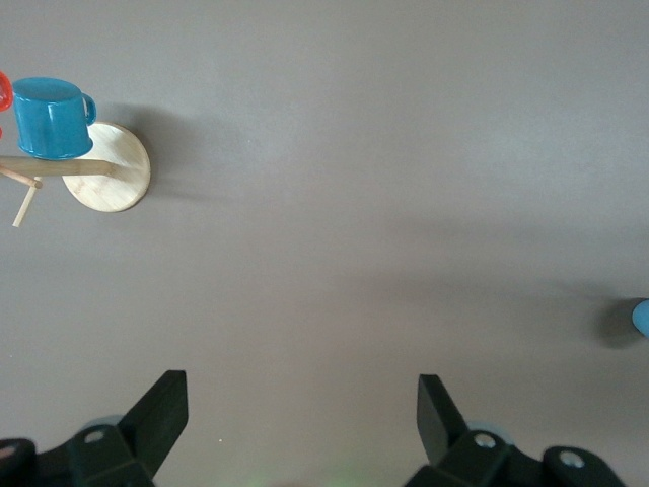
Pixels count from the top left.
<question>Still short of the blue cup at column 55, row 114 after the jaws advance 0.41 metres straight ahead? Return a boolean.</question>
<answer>False</answer>
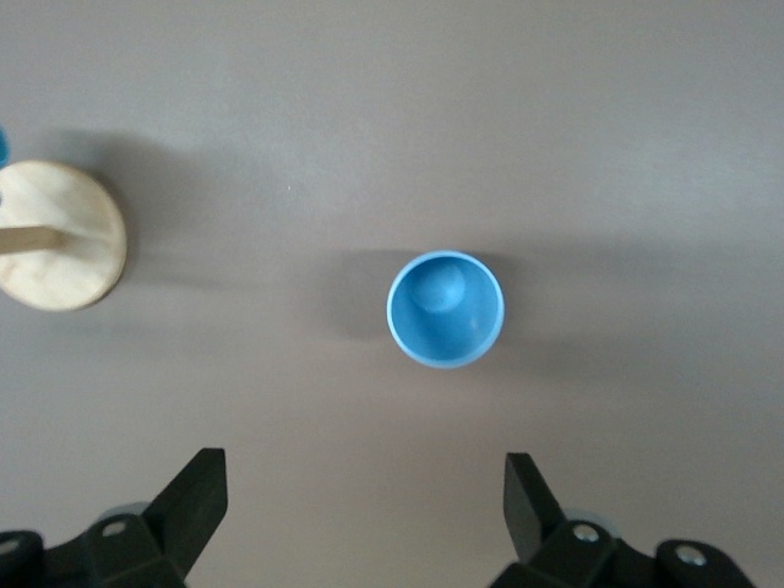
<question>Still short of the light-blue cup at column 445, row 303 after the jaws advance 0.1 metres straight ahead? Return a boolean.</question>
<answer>True</answer>
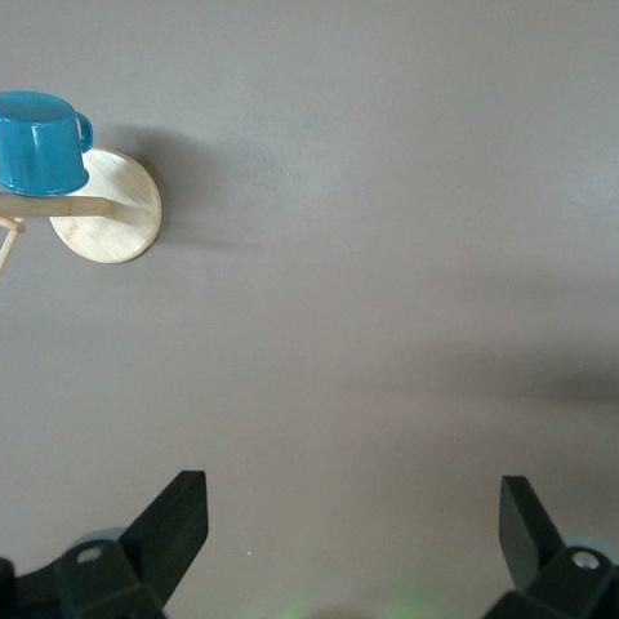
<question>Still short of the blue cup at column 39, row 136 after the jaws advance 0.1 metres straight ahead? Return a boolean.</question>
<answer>True</answer>
